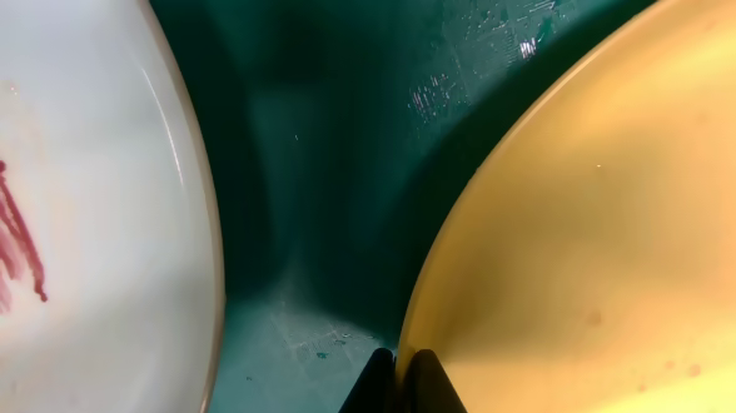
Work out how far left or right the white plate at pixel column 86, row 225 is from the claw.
Around 6.3 cm to the left.
